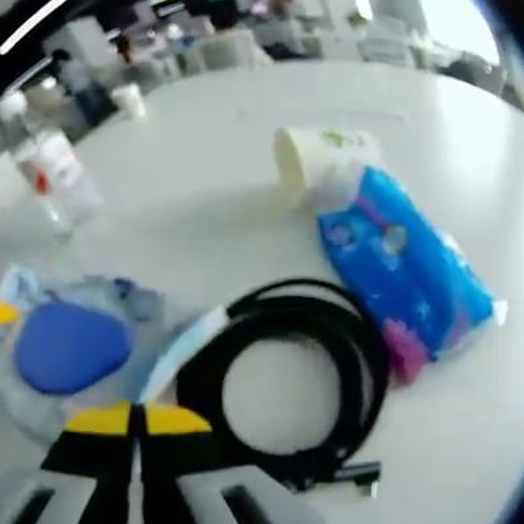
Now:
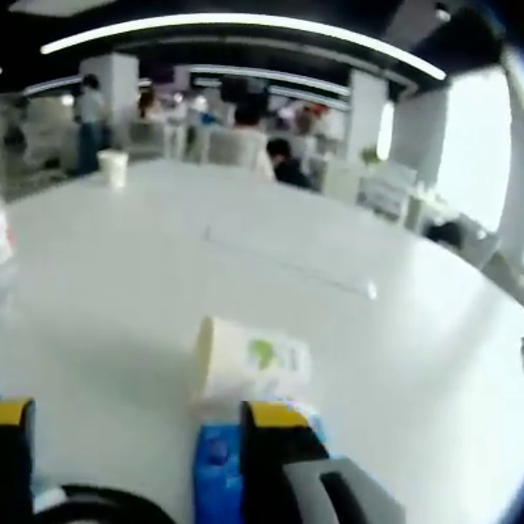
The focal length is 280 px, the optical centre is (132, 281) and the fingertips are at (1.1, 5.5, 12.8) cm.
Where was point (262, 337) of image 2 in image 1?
[328, 130]
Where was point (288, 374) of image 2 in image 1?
[361, 149]
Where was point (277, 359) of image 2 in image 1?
[347, 139]
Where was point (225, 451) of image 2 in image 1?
[348, 231]
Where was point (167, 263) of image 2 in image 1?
[218, 140]
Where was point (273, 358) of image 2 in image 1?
[343, 139]
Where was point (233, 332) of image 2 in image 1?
[306, 131]
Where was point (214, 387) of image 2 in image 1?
[310, 176]
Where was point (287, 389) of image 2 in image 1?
[366, 162]
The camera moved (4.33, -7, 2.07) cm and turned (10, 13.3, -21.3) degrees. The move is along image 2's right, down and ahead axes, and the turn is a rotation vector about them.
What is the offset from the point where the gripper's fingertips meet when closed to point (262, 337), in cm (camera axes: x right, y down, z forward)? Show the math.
Same point in image 1: (328, 130)
Lens distortion: too large to triangulate
Depth by eye: about 18.0 cm
Right of the camera: about 9.1 cm
Down from the camera: about 4.0 cm
From the fingertips = (right, down, depth) - fingertips = (9.1, 4.0, 18.0) - (1.1, 5.5, 12.8) = (8.0, -1.5, 5.2) cm
Between the fingers? no
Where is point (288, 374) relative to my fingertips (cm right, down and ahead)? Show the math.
Same point in image 1: (361, 149)
Lens distortion: too large to triangulate
Depth by eye: about 16.0 cm
Right of the camera: about 10.5 cm
Down from the camera: about 6.2 cm
From the fingertips = (right, down, depth) - fingertips = (10.5, 6.2, 16.0) - (1.1, 5.5, 12.8) = (9.4, 0.7, 3.2) cm
Between the fingers? no
